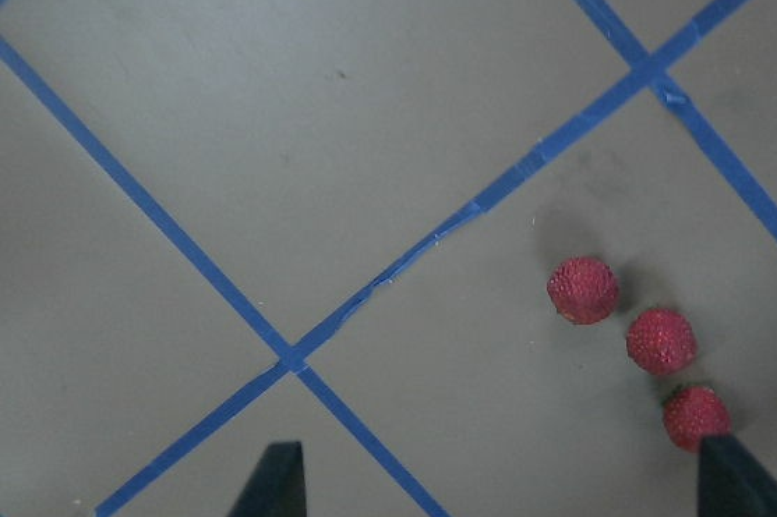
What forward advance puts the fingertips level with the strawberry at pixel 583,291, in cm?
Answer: About 13.3 cm
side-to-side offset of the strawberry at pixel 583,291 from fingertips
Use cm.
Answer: Right: 4.7 cm
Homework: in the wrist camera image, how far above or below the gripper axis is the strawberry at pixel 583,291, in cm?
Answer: Up: 1.2 cm
